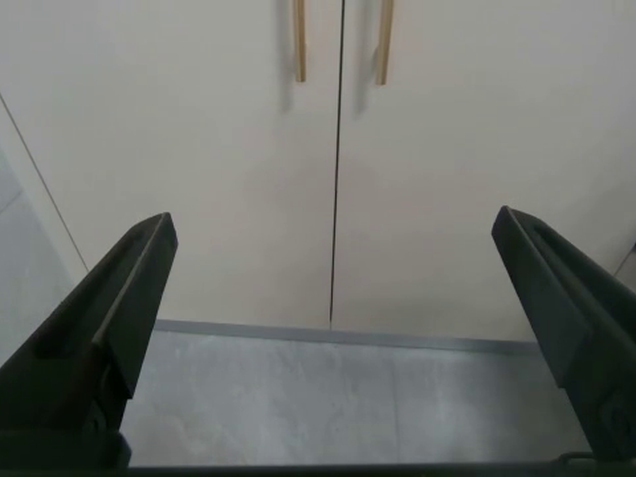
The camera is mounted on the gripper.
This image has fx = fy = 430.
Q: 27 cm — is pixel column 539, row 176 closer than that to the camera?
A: no
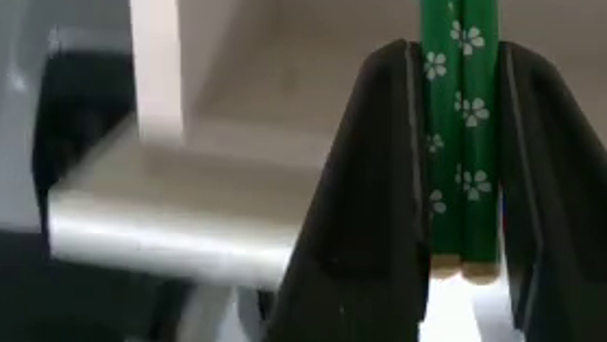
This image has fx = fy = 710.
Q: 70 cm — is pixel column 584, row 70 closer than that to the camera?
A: yes
